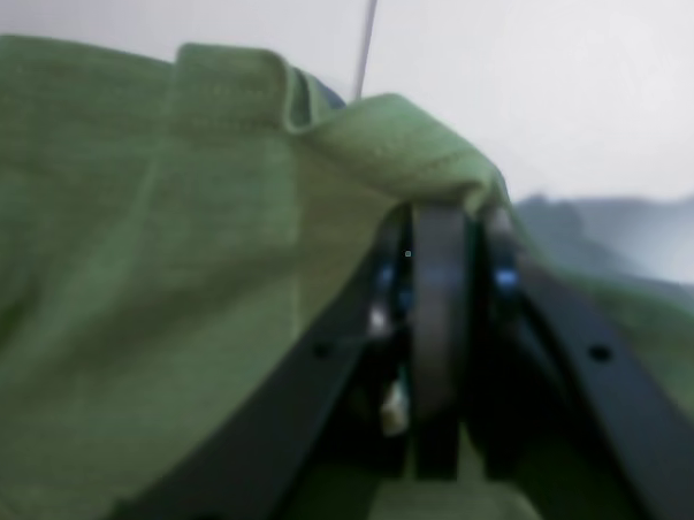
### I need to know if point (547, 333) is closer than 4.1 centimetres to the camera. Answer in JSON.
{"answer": false}

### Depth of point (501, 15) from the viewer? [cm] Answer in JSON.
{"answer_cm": 12.2}

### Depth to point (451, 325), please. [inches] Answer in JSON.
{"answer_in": 3.5}

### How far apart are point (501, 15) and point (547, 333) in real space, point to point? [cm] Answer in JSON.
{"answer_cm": 7.0}

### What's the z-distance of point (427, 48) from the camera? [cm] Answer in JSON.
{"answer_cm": 12.8}

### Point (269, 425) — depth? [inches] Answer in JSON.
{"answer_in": 2.8}

